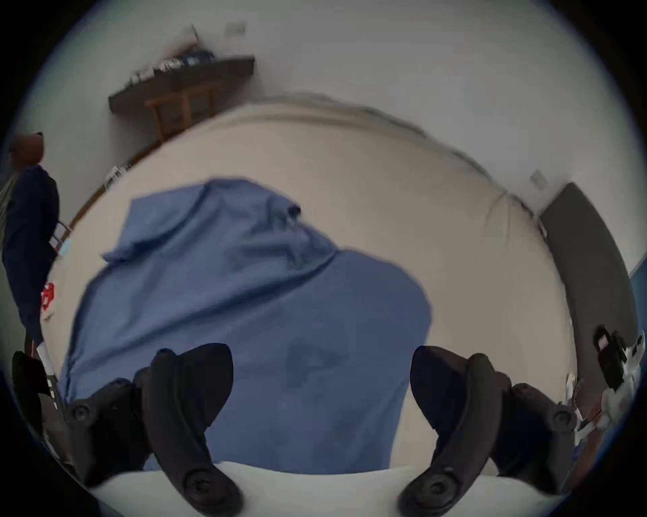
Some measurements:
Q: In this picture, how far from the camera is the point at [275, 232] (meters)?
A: ~0.253 m
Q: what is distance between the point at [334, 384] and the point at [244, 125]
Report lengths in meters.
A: ~0.664 m
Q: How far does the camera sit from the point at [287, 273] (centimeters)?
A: ~22.7 cm
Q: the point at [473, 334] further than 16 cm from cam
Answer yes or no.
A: yes
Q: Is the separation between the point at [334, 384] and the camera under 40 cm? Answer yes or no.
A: yes
